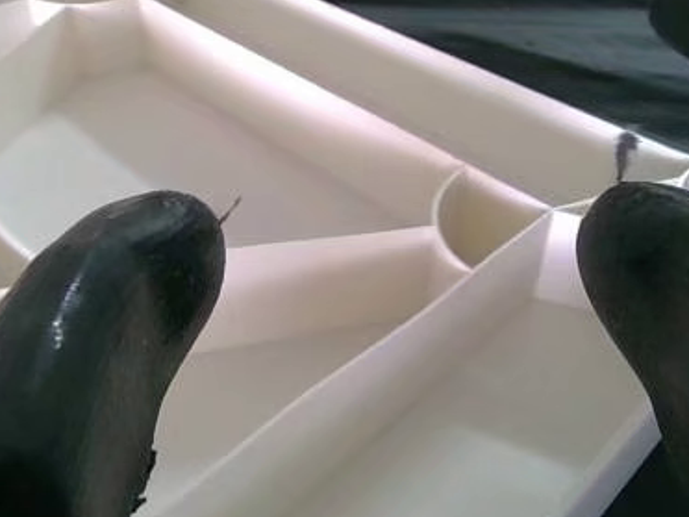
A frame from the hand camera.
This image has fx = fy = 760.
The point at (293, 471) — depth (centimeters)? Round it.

18

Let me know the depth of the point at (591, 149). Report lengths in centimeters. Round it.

24

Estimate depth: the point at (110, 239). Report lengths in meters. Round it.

0.08

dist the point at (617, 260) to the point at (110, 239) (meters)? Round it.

0.06

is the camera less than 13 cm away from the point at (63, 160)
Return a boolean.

False

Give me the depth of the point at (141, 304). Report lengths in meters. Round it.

0.08

